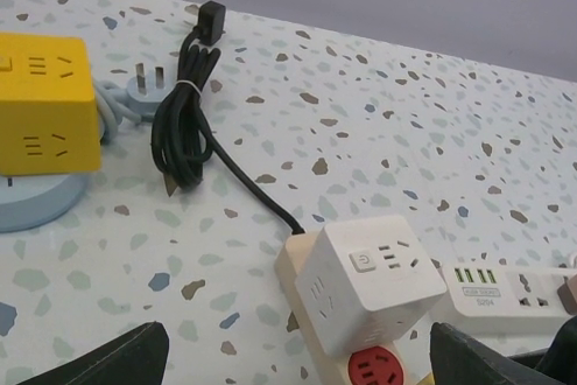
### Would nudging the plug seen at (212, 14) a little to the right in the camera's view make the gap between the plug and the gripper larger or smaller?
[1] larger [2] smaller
[2]

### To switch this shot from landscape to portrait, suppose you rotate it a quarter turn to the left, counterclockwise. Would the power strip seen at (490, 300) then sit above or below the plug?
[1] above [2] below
[1]

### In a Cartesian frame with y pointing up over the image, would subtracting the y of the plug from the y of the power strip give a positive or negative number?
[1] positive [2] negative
[2]

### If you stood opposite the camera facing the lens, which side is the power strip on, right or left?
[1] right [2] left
[2]

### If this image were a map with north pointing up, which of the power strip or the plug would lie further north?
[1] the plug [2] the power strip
[1]

